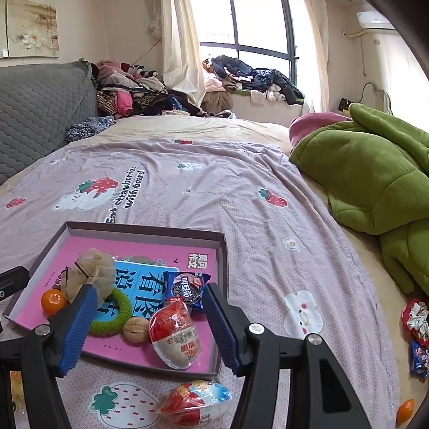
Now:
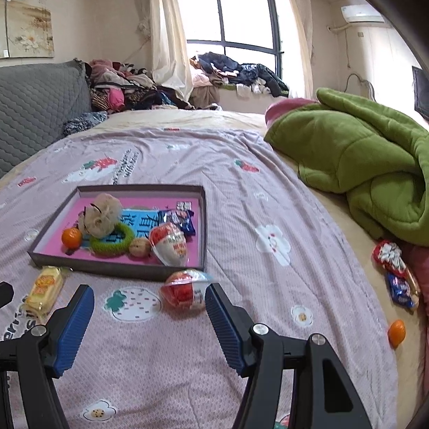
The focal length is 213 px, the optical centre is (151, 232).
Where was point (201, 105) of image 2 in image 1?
[213, 111]
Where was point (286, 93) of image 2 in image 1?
[301, 101]
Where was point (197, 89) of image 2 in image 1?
[210, 94]
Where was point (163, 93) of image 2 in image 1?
[174, 97]
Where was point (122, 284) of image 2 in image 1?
[113, 378]
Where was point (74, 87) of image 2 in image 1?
[78, 90]
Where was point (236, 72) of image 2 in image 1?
[250, 77]
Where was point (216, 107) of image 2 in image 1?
[229, 114]
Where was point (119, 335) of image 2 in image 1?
out of view
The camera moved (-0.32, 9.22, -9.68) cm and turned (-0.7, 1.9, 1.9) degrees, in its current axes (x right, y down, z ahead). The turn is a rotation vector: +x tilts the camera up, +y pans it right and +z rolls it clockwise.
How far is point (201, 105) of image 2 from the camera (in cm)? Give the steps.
Same point in image 1: (213, 111)
Lens distortion: too large to triangulate
Estimated depth: about 218.5 cm
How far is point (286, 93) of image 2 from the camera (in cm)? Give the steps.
Same point in image 1: (301, 101)
Lens distortion: too large to triangulate
Estimated depth: about 190.4 cm
